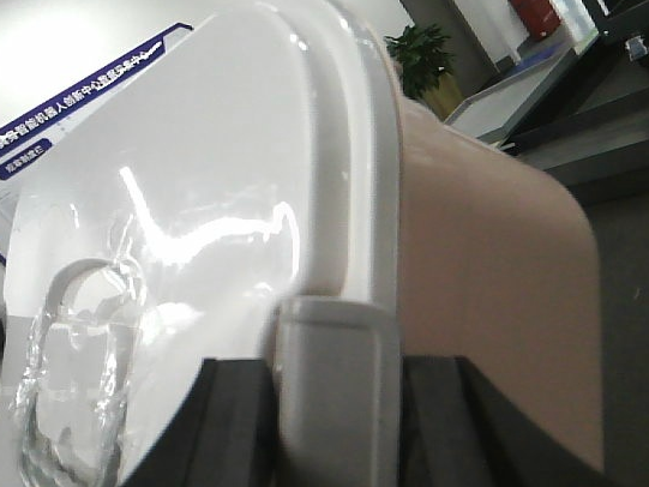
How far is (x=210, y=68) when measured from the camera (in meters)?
0.175

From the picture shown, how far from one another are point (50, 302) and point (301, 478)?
0.573 ft

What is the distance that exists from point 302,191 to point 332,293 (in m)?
0.025

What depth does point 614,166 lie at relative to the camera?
86.0 cm

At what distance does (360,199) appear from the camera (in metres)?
0.132

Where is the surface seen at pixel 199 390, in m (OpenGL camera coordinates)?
(-0.020, -0.024, -0.097)

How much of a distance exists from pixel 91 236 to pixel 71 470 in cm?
8.0

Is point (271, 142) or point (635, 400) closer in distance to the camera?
point (271, 142)

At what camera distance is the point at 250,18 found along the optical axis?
16.5 centimetres

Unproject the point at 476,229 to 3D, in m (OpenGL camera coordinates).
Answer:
(0.040, 0.004, -0.154)

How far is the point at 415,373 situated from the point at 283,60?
0.089m

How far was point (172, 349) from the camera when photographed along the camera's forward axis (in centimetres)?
16.1

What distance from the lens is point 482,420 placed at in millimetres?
89

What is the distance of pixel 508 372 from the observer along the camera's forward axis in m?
0.165

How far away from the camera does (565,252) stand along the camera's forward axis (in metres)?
0.186

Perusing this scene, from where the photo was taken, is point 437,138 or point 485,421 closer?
point 485,421

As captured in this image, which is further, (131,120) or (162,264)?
(131,120)

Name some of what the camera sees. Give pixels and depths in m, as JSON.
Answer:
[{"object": "white bin", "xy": [185, 174], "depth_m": 0.176}]
